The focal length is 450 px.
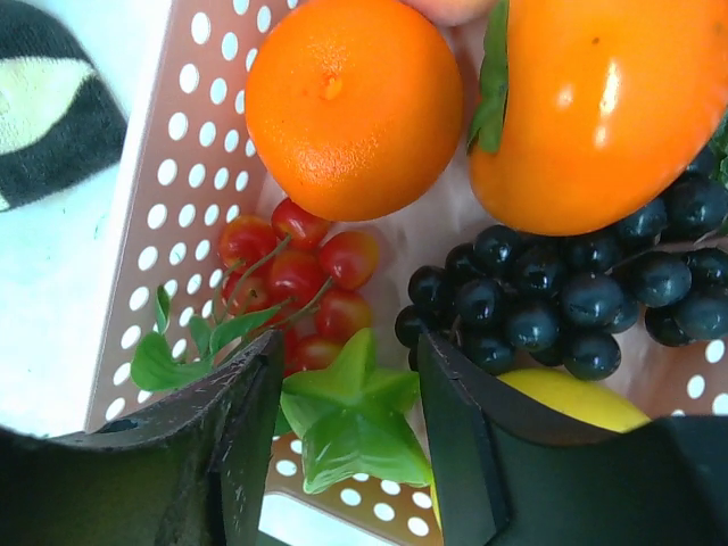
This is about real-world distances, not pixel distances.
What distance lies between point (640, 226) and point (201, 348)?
16.6 cm

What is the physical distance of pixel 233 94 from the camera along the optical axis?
160mm

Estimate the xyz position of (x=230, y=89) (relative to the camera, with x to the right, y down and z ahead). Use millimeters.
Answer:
(-47, -66, 157)

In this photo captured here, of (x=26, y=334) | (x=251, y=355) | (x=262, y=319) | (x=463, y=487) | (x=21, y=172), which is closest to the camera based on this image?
(x=463, y=487)

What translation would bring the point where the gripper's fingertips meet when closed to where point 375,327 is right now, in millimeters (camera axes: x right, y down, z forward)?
(9, 3, 60)

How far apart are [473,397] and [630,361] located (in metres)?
0.134

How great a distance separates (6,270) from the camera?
0.249 m

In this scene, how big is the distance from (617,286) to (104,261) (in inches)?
6.40

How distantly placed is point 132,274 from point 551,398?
0.465 ft

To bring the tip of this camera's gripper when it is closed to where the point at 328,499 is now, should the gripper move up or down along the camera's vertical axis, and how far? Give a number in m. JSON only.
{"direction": "down", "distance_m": 0.069}

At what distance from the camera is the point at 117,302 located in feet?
0.470

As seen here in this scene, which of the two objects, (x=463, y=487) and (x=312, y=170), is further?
(x=312, y=170)

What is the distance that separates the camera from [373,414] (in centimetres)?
13.9

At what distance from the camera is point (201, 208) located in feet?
0.539

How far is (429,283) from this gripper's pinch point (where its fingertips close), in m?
0.042

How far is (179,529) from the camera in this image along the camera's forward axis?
0.065m

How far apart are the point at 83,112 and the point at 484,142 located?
0.191 m

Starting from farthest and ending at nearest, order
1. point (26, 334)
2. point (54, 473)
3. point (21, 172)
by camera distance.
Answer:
point (26, 334)
point (21, 172)
point (54, 473)

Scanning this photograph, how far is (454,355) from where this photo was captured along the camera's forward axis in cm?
11.7

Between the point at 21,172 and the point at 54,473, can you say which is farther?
the point at 21,172

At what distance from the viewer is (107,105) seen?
21.4 cm

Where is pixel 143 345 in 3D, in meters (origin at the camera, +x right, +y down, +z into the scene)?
(-0.077, 0.024, 0.154)

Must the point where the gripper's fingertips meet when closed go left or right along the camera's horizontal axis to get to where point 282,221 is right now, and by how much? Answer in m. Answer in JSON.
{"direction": "left", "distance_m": 0.030}

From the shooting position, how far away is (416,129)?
0.141 m

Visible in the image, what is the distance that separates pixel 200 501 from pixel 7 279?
25.6cm

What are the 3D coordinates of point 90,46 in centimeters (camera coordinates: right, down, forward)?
(-13.5, -11.4, 21.7)

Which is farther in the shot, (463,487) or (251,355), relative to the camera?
(251,355)
